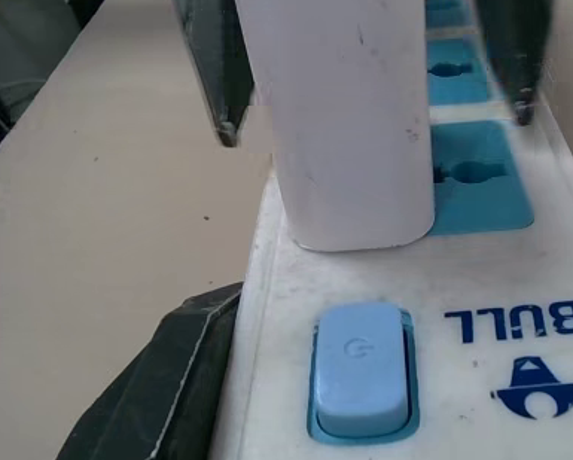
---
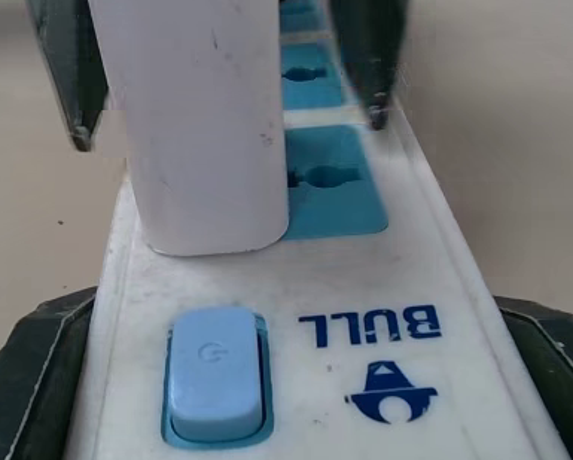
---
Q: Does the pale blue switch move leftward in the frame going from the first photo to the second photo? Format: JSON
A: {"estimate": "yes"}
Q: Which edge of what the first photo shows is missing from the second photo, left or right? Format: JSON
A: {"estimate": "left"}
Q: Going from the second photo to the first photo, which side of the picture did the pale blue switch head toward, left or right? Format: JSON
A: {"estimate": "right"}
